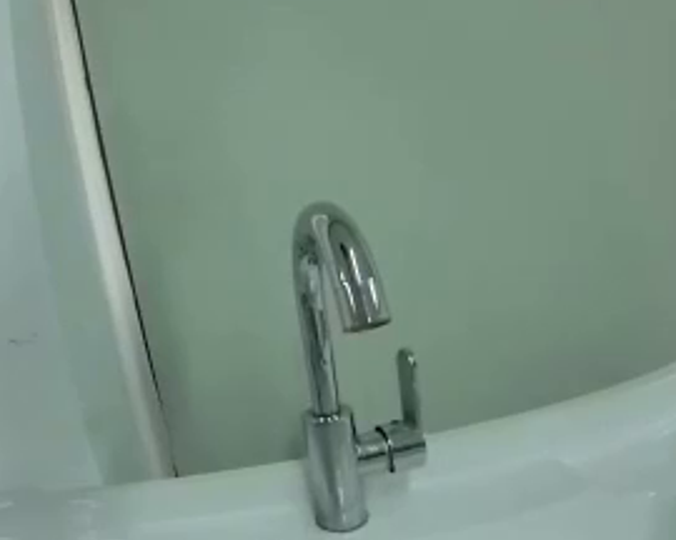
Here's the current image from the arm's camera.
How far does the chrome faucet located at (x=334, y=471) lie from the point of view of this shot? about 0.294 metres
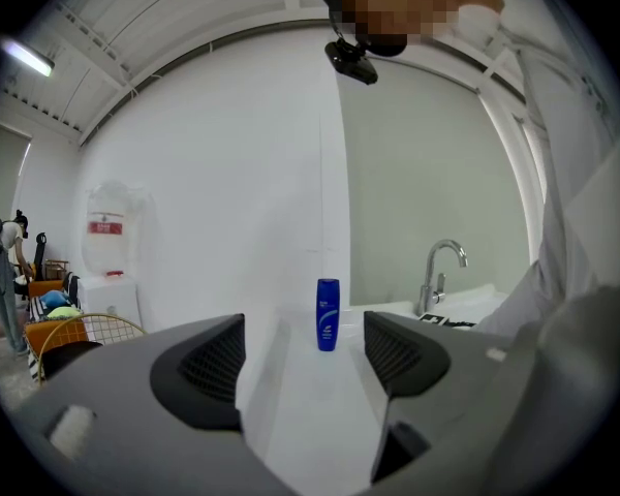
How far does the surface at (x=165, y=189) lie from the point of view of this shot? about 0.540 metres
